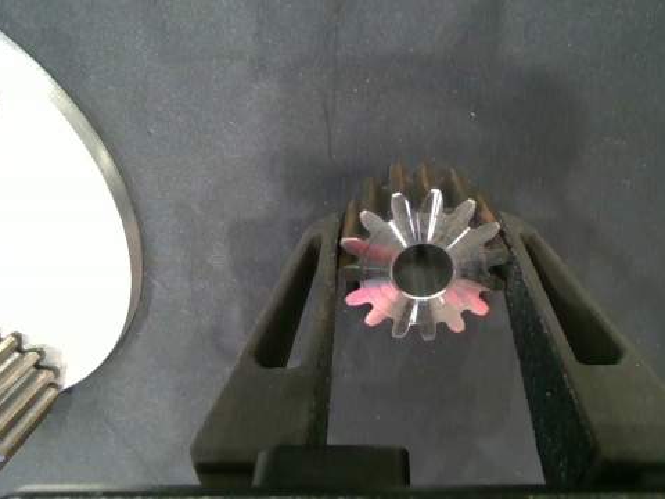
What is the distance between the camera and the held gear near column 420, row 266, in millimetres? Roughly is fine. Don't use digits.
one hundred nine millimetres

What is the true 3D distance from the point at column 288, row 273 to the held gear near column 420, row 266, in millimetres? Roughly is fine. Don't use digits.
thirty-two millimetres

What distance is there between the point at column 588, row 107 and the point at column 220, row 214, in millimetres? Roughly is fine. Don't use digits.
one hundred five millimetres

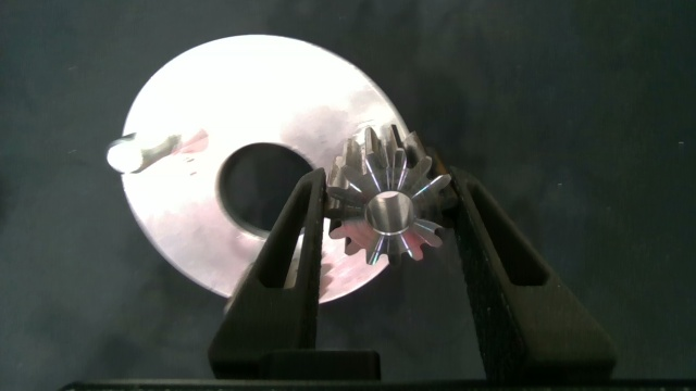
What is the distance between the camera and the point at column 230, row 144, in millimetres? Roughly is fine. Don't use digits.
one hundred fifty-five millimetres

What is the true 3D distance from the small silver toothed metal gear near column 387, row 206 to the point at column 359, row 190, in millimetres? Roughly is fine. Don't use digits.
ten millimetres

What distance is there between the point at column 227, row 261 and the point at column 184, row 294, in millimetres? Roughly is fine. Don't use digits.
forty-five millimetres

